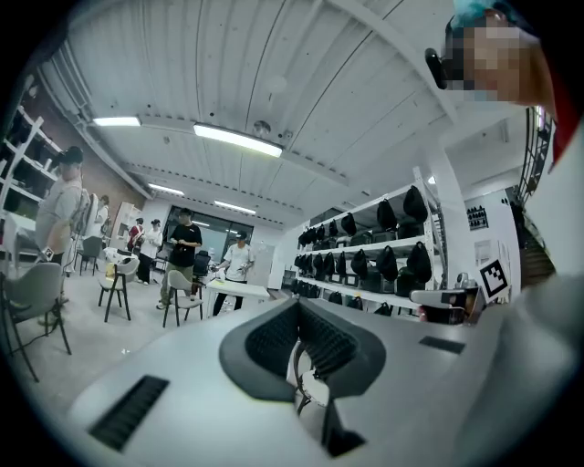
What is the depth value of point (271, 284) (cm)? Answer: 486.1 centimetres.
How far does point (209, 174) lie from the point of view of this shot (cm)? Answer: 283.9 centimetres.
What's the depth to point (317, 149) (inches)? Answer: 74.9 inches.
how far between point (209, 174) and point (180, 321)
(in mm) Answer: 3047 millimetres.
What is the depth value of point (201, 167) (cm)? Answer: 257.6 centimetres.
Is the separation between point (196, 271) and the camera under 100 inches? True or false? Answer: False.
